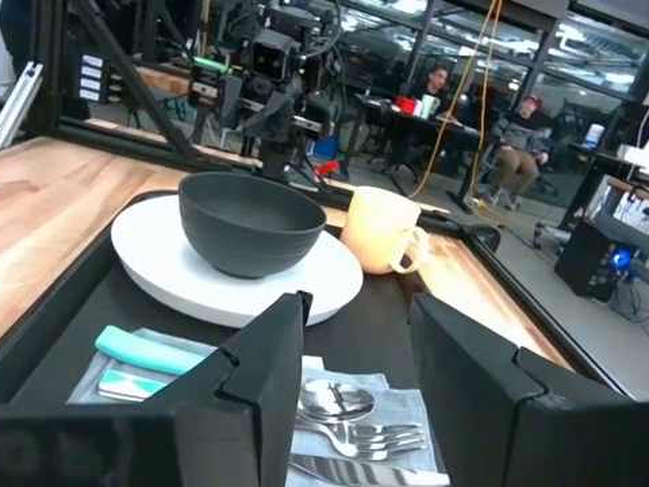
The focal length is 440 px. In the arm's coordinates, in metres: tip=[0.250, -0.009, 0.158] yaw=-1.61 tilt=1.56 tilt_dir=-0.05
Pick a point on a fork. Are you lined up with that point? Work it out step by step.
Fork: at (373, 447)
Going straight down, the gripper lands: below the picture
Gap right in the picture ≈ 0.065 m
Gap up in the picture ≈ 0.132 m
Picture right, in the arm's axes = (cos(yaw), sin(yaw)) = (cos(-1.61), sin(-1.61)) = (-0.039, -0.999)
Picture up, in the arm's axes = (-sin(yaw), cos(yaw)) = (0.999, -0.039)
Move = gap right * picture right + gap up * picture up = 0.065 * (-0.039, -0.999) + 0.132 * (0.999, -0.039) = (0.129, -0.070) m
New position = tip + move = (0.250, -0.009) + (0.129, -0.070) = (0.379, -0.079) m
Length of the move = sqrt(0.129^2 + (-0.070)^2) = 0.147 m
Lined up (within 0.02 m)? 0.147 >= 0.02, so no
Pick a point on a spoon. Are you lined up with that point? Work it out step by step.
Spoon: at (334, 401)
Going straight down, the gripper lands: below the picture
Gap right in the picture ≈ 0.037 m
Gap up in the picture ≈ 0.162 m
Picture right, in the arm's axes = (cos(yaw), sin(yaw)) = (cos(-1.61), sin(-1.61)) = (-0.039, -0.999)
Picture up, in the arm's axes = (-sin(yaw), cos(yaw)) = (0.999, -0.039)
Move = gap right * picture right + gap up * picture up = 0.037 * (-0.039, -0.999) + 0.162 * (0.999, -0.039) = (0.160, -0.043) m
New position = tip + move = (0.250, -0.009) + (0.160, -0.043) = (0.410, -0.052) m
Length of the move = sqrt(0.160^2 + (-0.043)^2) = 0.166 m
Lined up (within 0.02 m)? 0.166 >= 0.02, so no
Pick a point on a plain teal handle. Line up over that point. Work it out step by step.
Plain teal handle: at (135, 351)
Going straight down, the gripper lands: below the picture
Gap right in the picture ≈ -0.105 m
Gap up in the picture ≈ 0.155 m
Picture right, in the arm's axes = (cos(yaw), sin(yaw)) = (cos(-1.61), sin(-1.61)) = (-0.039, -0.999)
Picture up, in the arm's axes = (-sin(yaw), cos(yaw)) = (0.999, -0.039)
Move = gap right * picture right + gap up * picture up = -0.105 * (-0.039, -0.999) + 0.155 * (0.999, -0.039) = (0.159, 0.099) m
New position = tip + move = (0.250, -0.009) + (0.159, 0.099) = (0.409, 0.090) m
Length of the move = sqrt(0.159^2 + 0.099^2) = 0.187 m
Lined up to begin with (within 0.02 m)? 0.187 >= 0.02, so no
